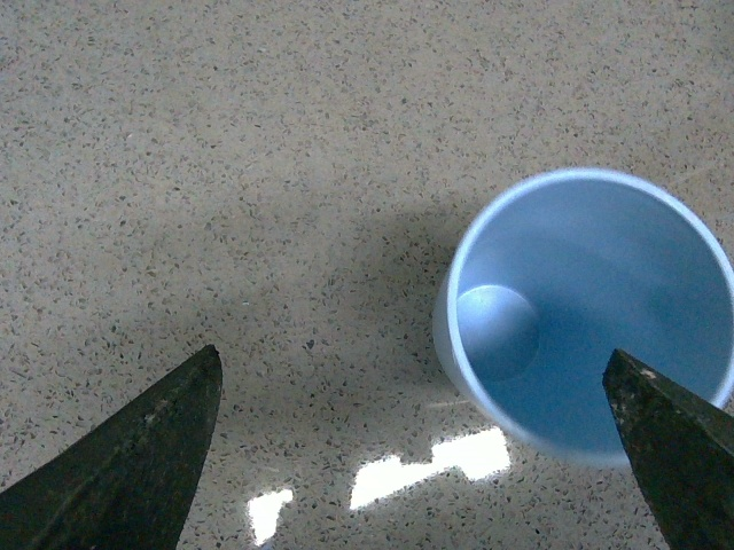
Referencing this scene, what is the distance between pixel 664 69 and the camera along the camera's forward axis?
0.273 m

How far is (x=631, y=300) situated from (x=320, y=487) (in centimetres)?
14.7

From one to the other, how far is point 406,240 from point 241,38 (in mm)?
143

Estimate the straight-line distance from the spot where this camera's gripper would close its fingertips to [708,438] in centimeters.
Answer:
5.4

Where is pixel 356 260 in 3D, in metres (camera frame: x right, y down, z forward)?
(-0.005, -0.011, 0.225)

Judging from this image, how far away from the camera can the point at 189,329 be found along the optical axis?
0.689ft

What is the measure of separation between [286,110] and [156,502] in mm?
207

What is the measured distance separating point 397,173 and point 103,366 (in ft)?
0.547

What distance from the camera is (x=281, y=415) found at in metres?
0.206

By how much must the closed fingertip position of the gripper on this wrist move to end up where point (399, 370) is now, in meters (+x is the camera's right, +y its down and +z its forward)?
(0.007, 0.020, 0.114)

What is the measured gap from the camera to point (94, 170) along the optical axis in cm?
22.2

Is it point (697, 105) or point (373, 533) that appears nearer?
point (373, 533)

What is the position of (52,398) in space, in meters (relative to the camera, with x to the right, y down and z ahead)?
(-0.137, 0.051, 0.197)

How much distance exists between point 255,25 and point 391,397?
0.693 ft

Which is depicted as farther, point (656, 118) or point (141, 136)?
point (656, 118)

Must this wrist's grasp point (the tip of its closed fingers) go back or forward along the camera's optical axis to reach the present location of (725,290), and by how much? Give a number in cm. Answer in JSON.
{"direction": "forward", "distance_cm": 1.8}

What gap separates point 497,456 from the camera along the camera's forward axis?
0.212 meters

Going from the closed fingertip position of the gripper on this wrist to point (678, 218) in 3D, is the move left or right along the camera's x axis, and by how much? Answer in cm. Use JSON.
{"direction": "right", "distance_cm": 7.6}

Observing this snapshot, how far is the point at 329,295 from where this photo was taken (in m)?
0.220

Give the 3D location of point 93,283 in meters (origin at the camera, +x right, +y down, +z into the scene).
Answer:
(-0.126, 0.001, 0.210)

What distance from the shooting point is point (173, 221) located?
22.0 centimetres

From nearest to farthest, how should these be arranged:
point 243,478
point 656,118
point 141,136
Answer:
1. point 243,478
2. point 141,136
3. point 656,118

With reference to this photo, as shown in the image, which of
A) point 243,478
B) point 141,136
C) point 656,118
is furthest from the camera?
point 656,118

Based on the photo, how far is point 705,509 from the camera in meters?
0.074

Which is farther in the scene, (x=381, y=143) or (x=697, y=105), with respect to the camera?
(x=697, y=105)

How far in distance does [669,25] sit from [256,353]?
31.3 cm

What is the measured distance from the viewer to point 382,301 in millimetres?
222
